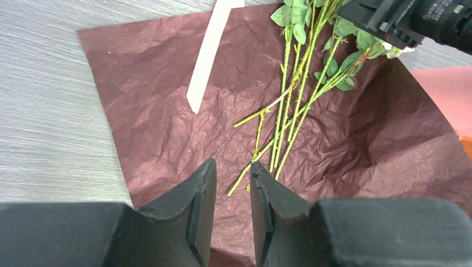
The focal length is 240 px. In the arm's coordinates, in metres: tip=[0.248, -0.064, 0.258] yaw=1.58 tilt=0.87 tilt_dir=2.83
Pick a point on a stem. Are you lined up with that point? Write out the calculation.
Stem: at (274, 161)
Going straight down, the gripper lands at: (180, 137)
Gap right in the picture ≈ 0.162 m
Gap up in the picture ≈ -0.045 m
Picture right, in the arm's axes = (cos(yaw), sin(yaw)) = (cos(1.58), sin(1.58)) = (-0.009, 1.000)
Picture up, in the arm's axes = (-sin(yaw), cos(yaw)) = (-1.000, -0.009)
Move = gap right · picture right + gap up · picture up = 0.162 · (-0.009, 1.000) + (-0.045) · (-1.000, -0.009) = (0.044, 0.162) m
New position = tip + move = (0.248, -0.064) + (0.044, 0.162) = (0.292, 0.098) m
Length of the move = √(0.044² + 0.162²) = 0.168 m
Lined up (within 0.02 m)? 0.168 ≥ 0.02, so no
